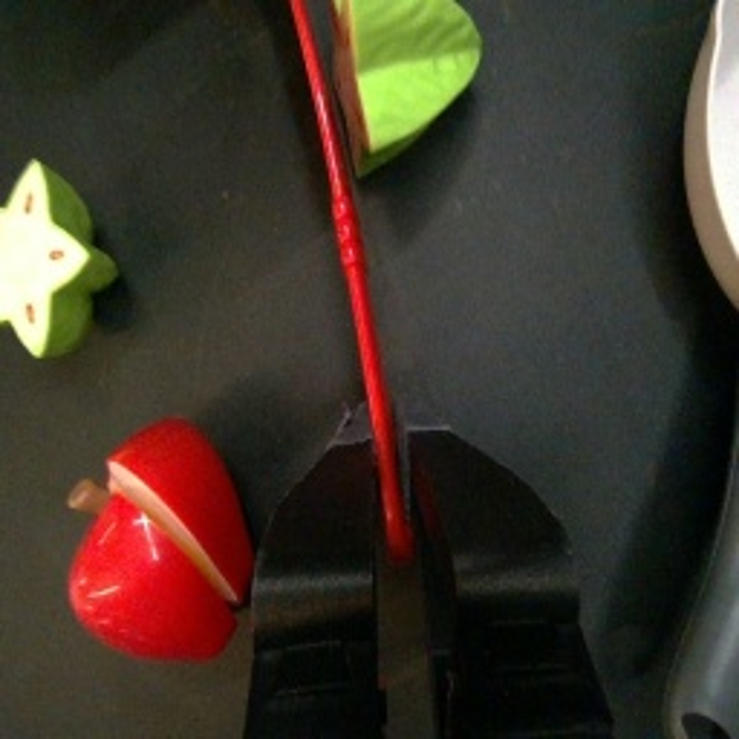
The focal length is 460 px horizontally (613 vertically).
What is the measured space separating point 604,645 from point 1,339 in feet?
0.818

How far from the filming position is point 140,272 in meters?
0.182

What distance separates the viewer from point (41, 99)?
193mm

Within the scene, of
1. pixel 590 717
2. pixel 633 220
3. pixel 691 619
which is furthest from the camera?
pixel 633 220

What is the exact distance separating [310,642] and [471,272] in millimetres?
117

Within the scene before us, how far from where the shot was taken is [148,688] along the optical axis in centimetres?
17.1

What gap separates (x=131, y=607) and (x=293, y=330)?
0.085 m

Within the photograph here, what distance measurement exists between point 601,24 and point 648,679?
0.171 m

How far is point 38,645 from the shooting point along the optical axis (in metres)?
0.179

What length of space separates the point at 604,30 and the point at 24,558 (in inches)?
10.65

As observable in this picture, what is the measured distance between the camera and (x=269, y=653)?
0.071 metres

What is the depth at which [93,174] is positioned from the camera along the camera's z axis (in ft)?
0.615

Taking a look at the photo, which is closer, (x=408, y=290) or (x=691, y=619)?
(x=691, y=619)

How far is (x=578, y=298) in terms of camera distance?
157 millimetres

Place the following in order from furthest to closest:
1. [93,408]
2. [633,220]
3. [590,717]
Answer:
[93,408] → [633,220] → [590,717]

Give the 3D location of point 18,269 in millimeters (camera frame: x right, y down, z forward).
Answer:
(-125, -26, 159)

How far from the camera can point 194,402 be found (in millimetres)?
175

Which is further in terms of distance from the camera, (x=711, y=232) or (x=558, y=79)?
(x=558, y=79)

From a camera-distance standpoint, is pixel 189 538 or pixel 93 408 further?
pixel 93 408

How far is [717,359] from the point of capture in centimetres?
15.1

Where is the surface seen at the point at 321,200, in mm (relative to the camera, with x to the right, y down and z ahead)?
(-19, -47, 173)

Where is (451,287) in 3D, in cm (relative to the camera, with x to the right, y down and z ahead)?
(2.9, -2.2, 16.3)

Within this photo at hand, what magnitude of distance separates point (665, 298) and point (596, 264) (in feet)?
0.080
